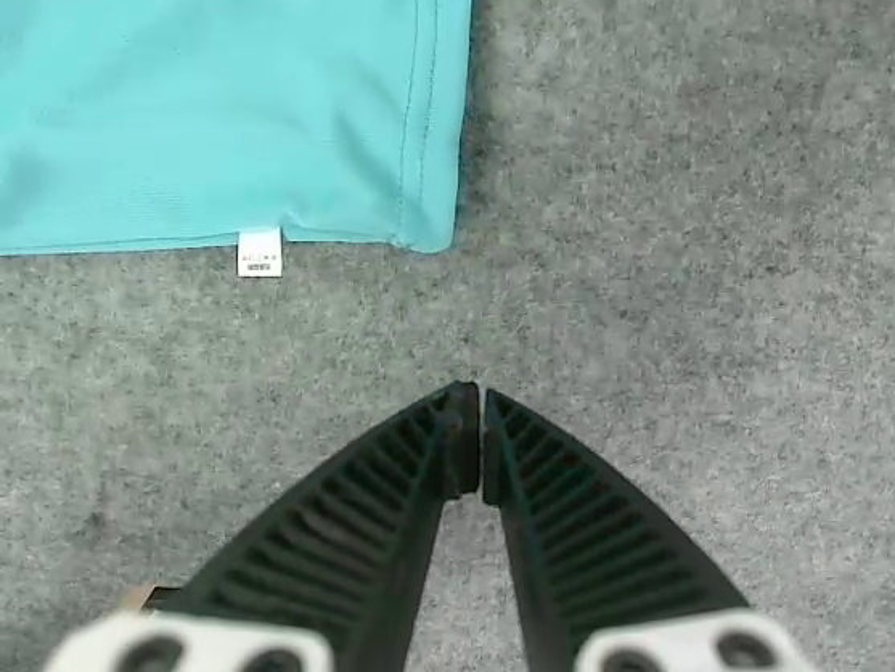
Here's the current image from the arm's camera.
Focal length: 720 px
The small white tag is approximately 0.6 in in width.
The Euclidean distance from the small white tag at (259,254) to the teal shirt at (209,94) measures 2.1 in.
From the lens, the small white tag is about 9.6 in away.
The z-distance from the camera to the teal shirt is 9.0 in.
